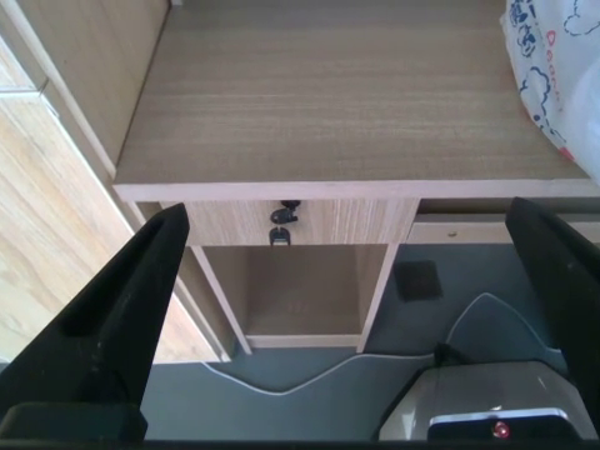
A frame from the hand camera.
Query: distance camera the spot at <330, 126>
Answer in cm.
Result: The camera is 44.1 cm from the spot at <330, 126>.
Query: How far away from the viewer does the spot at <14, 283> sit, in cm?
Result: It's about 58.0 cm away.
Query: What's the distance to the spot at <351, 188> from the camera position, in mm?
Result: Its depth is about 402 mm.
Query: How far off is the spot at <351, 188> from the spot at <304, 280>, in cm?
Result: The distance is about 61.8 cm.
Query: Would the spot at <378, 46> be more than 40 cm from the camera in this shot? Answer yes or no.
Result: Yes.
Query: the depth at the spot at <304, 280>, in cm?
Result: That's 99.4 cm.
